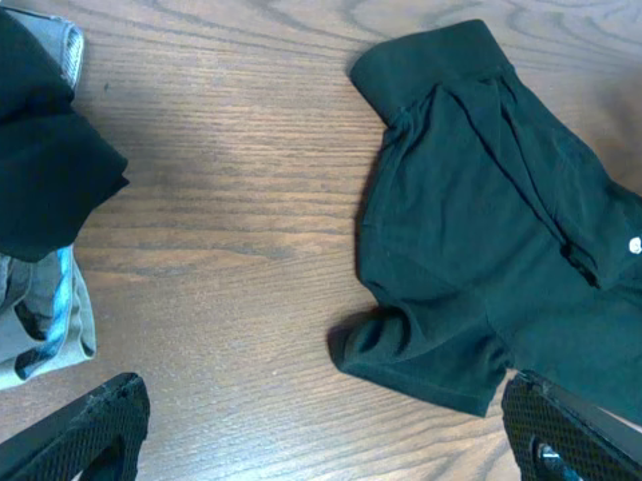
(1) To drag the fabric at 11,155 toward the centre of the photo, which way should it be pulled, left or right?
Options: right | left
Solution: right
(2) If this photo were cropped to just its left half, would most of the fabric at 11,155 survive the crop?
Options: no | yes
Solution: yes
